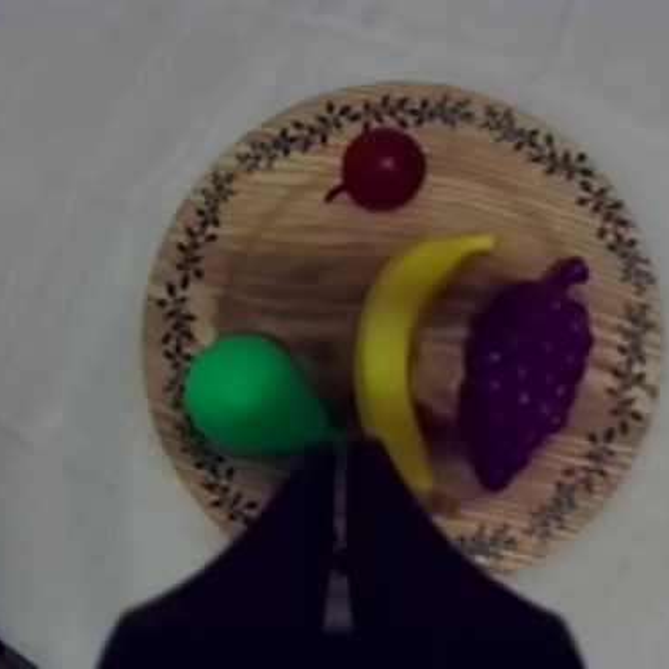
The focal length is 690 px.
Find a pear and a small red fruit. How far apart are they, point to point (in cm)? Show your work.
Pear: pixel (248, 395), depth ≈ 34.7 cm
Small red fruit: pixel (381, 168), depth ≈ 37.2 cm
Difference in the image plane ≈ 14.0 cm
Depth difference = 37.2 - 34.7 = 2.5 cm
Straight-line distance = √(difference in the image plane² + depth difference²) = √(14.0² + 2.5²) = 14.2 cm
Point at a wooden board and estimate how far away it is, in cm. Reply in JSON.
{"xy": [265, 267], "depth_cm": 40.8}
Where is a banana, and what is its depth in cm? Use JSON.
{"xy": [399, 356], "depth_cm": 36.4}
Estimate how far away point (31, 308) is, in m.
0.419
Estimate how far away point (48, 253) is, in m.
0.423
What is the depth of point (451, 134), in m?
0.404
